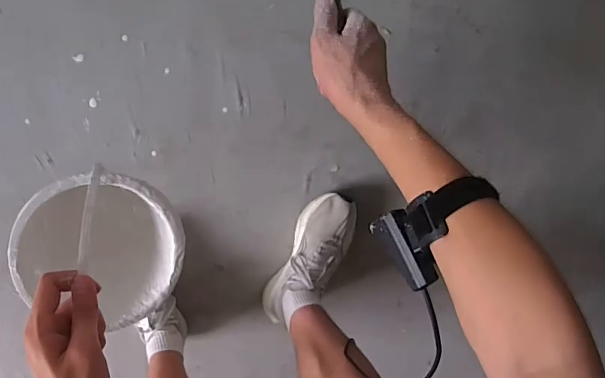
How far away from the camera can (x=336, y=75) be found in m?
0.393

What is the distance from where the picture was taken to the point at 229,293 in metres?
0.934

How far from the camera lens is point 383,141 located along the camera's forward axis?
372 millimetres

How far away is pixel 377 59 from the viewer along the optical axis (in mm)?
406

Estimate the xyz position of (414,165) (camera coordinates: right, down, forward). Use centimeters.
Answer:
(8.6, -2.1, 35.1)

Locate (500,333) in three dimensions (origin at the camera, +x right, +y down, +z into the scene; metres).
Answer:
(0.134, 0.088, 0.274)

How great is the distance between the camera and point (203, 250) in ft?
2.874

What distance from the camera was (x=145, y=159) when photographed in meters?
0.774

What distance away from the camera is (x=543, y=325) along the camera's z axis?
0.254 meters

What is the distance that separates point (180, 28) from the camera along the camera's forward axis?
721 mm

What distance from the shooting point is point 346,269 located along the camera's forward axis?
40.20 inches

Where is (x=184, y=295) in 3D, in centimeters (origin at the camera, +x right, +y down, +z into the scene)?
(-25.2, 22.5, 93.6)
